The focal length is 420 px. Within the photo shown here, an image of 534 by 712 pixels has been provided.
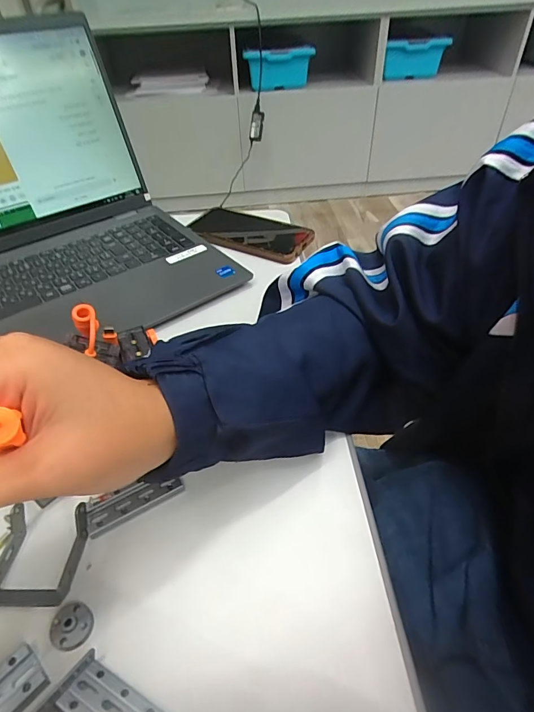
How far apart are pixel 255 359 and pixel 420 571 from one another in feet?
0.954

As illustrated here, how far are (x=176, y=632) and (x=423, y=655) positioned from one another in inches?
10.35

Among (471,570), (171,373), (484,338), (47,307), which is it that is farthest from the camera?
(47,307)

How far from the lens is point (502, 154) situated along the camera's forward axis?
25.8 centimetres

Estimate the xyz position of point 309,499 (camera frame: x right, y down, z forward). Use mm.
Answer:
(29, 98, 286)

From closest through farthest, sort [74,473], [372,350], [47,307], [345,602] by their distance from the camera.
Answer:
[74,473] < [345,602] < [372,350] < [47,307]

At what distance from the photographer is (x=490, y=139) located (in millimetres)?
1936

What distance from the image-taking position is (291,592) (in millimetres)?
248

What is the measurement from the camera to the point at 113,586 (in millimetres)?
246

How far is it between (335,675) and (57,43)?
2.146 ft

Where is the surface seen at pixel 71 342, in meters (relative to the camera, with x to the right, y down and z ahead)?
(-0.145, -0.010, 0.311)

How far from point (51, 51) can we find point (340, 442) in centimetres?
54.6

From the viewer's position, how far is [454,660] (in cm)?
36.4

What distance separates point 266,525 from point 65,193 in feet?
1.577

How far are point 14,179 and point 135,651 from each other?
52.4 cm

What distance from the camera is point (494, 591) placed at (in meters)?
0.353

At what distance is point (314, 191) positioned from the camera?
6.461 ft

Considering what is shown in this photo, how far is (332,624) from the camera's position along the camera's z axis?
23.5 cm

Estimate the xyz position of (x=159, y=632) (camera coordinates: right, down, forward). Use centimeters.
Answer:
(-5.8, 15.0, 22.7)

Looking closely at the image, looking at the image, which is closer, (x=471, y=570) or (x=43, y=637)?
(x=43, y=637)

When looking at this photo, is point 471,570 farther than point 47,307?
No

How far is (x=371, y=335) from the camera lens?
29.7 cm

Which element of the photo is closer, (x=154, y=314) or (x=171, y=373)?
(x=171, y=373)
